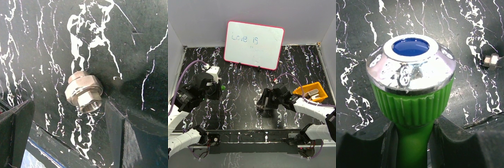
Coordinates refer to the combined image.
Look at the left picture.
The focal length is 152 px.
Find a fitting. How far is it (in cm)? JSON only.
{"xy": [84, 91], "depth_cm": 15.8}
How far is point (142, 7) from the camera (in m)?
0.13
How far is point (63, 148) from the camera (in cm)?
29.2
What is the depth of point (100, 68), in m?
0.17
